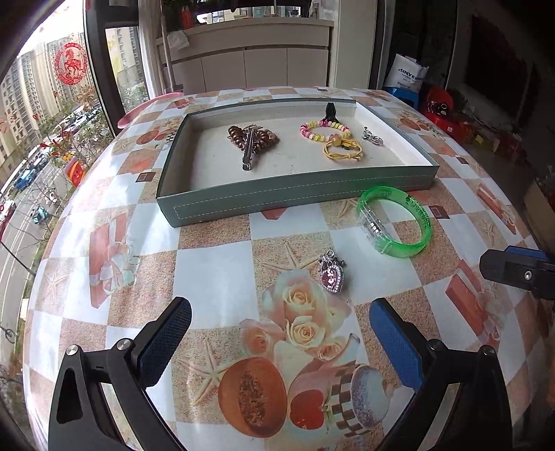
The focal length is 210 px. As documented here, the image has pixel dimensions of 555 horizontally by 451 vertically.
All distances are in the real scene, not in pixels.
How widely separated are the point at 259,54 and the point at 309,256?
1509 mm

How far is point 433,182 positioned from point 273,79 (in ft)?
4.737

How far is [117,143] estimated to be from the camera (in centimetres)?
28.6

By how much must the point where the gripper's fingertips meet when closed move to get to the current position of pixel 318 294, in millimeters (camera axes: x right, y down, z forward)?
(27, 4, 11)

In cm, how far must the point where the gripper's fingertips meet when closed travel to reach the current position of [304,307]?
2.1

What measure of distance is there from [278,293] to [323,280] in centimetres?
3.2

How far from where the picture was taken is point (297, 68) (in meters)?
1.142

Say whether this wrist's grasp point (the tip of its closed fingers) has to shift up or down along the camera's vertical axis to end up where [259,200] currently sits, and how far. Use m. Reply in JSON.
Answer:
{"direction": "up", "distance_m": 0.065}

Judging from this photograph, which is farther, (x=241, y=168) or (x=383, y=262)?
(x=241, y=168)

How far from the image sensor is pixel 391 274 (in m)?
0.148

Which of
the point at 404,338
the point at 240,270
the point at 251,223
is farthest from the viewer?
the point at 251,223

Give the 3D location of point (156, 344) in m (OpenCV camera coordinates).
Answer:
(-0.050, 0.043, 0.068)

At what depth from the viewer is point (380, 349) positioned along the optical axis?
115 mm

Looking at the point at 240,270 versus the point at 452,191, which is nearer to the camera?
the point at 240,270

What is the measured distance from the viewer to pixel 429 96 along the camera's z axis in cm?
123.3

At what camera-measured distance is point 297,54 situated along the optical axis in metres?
1.048

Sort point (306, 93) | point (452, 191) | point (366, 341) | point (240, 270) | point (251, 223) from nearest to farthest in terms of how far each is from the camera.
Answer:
point (366, 341) → point (240, 270) → point (251, 223) → point (452, 191) → point (306, 93)

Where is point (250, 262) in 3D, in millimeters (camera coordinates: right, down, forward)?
(-21, 18, 156)

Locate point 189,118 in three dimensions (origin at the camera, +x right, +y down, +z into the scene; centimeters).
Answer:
(-13.9, -18.4, 27.3)

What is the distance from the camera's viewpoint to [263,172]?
0.215 metres

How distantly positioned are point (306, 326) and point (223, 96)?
517mm

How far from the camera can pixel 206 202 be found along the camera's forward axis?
0.161 metres

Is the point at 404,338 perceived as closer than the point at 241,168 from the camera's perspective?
Yes

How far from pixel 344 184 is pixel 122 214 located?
8.93 inches

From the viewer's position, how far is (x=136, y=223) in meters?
0.179

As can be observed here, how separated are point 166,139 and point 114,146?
12.4 cm

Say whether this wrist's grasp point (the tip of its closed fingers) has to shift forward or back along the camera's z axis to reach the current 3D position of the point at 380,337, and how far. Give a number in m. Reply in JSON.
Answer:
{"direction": "back", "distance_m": 0.039}
